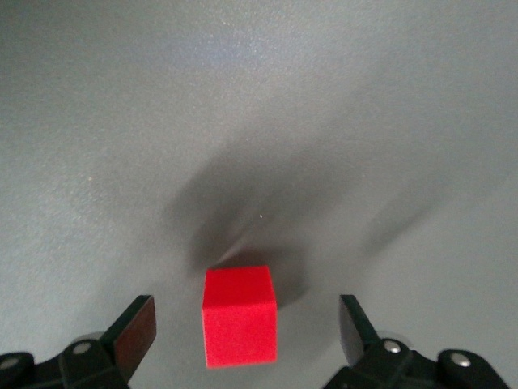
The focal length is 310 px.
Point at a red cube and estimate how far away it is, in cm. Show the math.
Pixel: (239, 304)
Edges: (236, 267), (243, 364)
Span in the image = sqrt((243 - 236)**2 + (364 - 267)**2) = 97 px
Real span ~ 4.8 cm
Depth = focal length * real span / span in the image = 310 * 4.8 / 97 = 15.3 cm
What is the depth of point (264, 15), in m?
0.142
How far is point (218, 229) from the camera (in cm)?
17.0
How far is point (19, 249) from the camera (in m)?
0.162
